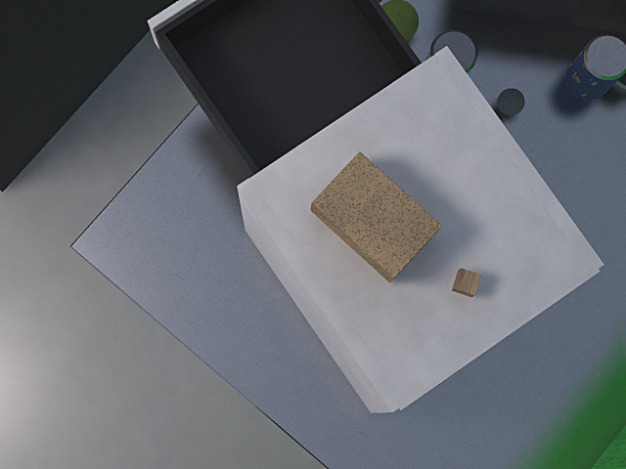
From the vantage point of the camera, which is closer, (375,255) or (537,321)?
(375,255)

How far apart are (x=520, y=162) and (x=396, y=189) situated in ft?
0.550

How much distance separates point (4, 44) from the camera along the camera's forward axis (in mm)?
2017

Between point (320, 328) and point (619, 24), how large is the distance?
0.639m

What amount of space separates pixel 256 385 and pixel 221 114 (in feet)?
1.369

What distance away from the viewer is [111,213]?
72.91 inches

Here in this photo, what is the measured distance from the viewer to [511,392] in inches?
72.06

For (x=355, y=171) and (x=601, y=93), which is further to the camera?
(x=601, y=93)

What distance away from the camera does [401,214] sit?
143.8 centimetres

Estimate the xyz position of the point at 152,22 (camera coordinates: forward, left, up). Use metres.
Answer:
(1.542, 0.192, 0.253)

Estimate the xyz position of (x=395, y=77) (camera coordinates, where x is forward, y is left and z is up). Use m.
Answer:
(1.635, -0.105, 0.199)

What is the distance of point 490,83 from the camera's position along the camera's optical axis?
189.3 cm

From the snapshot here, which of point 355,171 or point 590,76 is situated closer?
point 355,171

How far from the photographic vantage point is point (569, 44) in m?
1.904

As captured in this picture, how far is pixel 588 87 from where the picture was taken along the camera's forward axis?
182.9cm

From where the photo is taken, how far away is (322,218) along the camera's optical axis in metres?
1.474

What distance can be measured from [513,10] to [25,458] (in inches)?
50.50
